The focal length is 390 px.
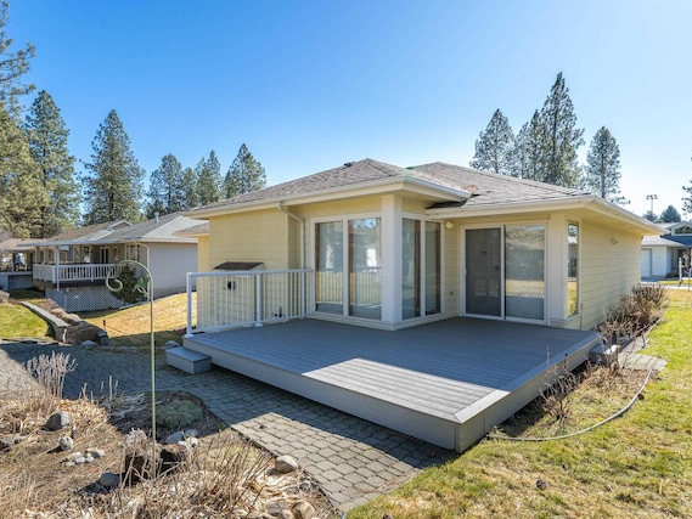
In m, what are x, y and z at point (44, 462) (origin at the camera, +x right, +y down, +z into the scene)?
(-2.40, 1.62, 3.05)

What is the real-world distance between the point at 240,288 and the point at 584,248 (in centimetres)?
748

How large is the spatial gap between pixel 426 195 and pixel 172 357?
5.04 metres

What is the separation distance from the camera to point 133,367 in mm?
6123

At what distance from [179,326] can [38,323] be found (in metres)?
3.89

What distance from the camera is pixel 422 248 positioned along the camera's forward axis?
294 inches

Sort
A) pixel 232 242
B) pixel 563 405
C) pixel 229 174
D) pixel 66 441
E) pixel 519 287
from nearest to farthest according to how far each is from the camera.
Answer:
pixel 66 441 < pixel 563 405 < pixel 519 287 < pixel 232 242 < pixel 229 174

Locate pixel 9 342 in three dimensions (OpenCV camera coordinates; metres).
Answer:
(-6.97, 1.71, 7.91)

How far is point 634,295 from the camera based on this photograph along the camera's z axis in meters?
10.7

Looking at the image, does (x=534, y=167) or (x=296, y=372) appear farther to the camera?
(x=534, y=167)

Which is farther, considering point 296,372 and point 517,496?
point 296,372

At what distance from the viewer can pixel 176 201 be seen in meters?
41.5

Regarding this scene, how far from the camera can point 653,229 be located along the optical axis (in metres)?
11.4

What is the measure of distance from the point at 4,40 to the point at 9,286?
1798 centimetres

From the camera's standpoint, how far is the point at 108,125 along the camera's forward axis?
114ft

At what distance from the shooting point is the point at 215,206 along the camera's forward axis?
9.83 m

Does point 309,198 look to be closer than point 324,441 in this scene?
No

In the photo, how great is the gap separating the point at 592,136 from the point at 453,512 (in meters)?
38.2

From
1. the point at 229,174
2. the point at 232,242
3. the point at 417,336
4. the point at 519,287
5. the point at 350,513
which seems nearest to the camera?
the point at 350,513

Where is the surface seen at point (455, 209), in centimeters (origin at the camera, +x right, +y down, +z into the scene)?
(201, -92, 717)

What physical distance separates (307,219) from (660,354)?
681 centimetres

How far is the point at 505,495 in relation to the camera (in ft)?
8.61

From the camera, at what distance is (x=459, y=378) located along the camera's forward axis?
168 inches
